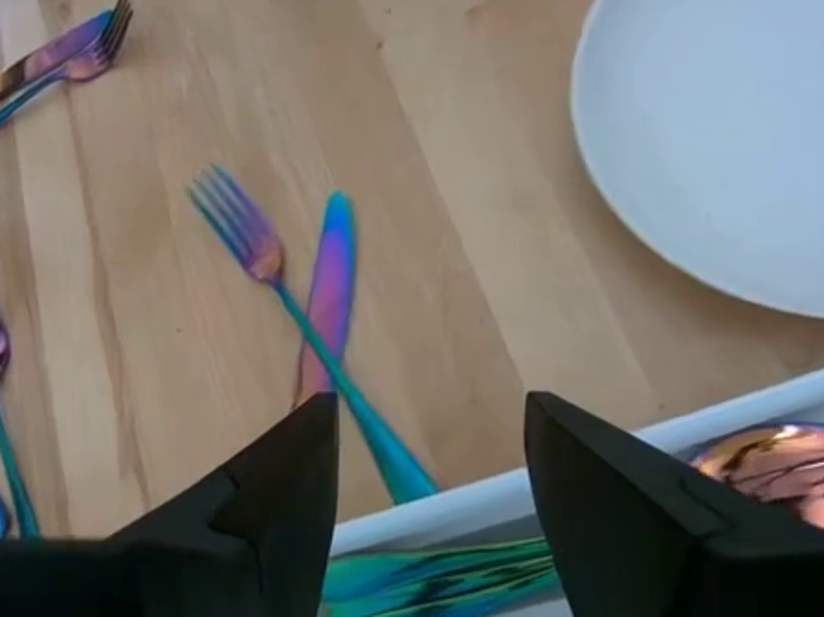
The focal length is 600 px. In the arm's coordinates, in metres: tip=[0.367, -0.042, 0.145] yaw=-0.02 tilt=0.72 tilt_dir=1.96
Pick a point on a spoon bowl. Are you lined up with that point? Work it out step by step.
Spoon bowl: at (790, 476)
Spot straight below the gripper: (525, 457)
Error right in the picture ≈ 0.088 m
Error up in the picture ≈ -0.009 m
Picture right, in the arm's axes = (cos(yaw), sin(yaw)) = (cos(-0.02), sin(-0.02)) = (1.000, -0.020)
Picture up, in the arm's axes = (-sin(yaw), cos(yaw)) = (0.020, 1.000)
Move = error right · picture right + error up · picture up = 0.088 · (1.000, -0.020) + (-0.009) · (0.020, 1.000) = (0.088, -0.011) m
Goal = tip + move = (0.367, -0.042) + (0.088, -0.011) = (0.455, -0.053) m
Distance to move = √(0.088² + (-0.011)²) = 0.089 m
Lined up (within 0.02 m)? 0.089 ≥ 0.02, so no
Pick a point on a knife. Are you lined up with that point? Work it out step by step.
Knife: at (325, 296)
Spot straight below the gripper: (525, 457)
Error right in the picture ≈ -0.089 m
Error up in the picture ≈ 0.076 m
Picture right, in the arm's axes = (cos(yaw), sin(yaw)) = (cos(-0.02), sin(-0.02)) = (1.000, -0.020)
Picture up, in the arm's axes = (-sin(yaw), cos(yaw)) = (0.020, 1.000)
Move = error right · picture right + error up · picture up = -0.089 · (1.000, -0.020) + 0.076 · (0.020, 1.000) = (-0.087, 0.078) m
Goal = tip + move = (0.367, -0.042) + (-0.087, 0.078) = (0.280, 0.036) m
Distance to move = √((-0.087)² + 0.078²) = 0.117 m
Lined up (within 0.02 m)? 0.117 ≥ 0.02, so no
